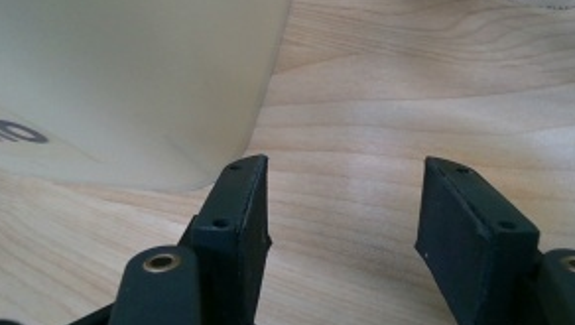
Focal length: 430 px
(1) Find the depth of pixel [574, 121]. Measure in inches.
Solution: 5.3
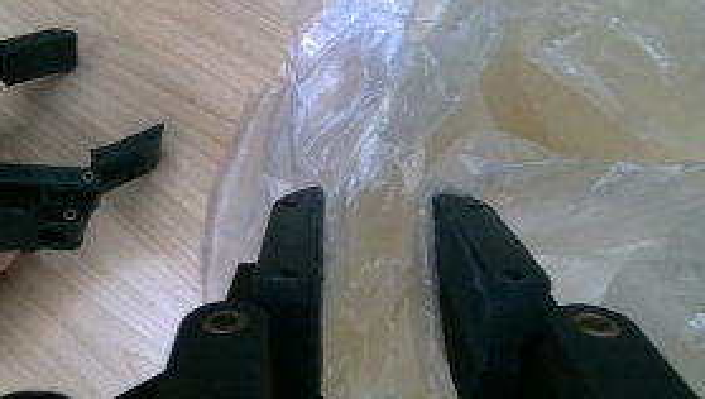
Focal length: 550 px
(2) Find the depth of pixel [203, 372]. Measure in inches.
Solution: 2.4
